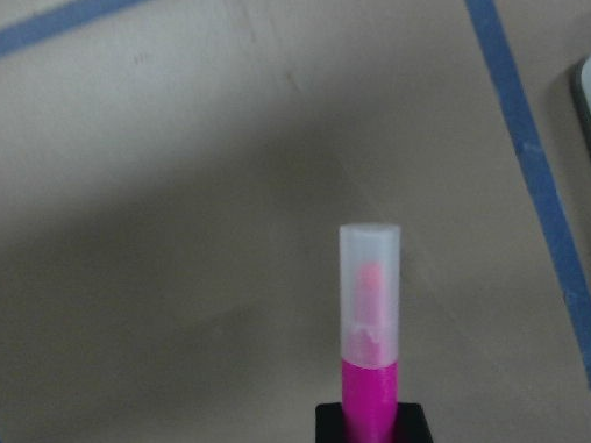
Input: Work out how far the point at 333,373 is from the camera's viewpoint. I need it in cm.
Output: roughly 21.2 centimeters
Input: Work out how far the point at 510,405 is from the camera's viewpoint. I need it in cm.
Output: roughly 20.9 centimeters
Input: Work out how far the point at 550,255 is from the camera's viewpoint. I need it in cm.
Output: roughly 20.2 centimeters
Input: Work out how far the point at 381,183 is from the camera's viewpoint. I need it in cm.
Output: roughly 20.3 centimeters
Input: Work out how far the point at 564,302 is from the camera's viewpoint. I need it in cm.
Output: roughly 20.3 centimeters
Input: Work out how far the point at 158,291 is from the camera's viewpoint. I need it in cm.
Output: roughly 21.2 centimeters
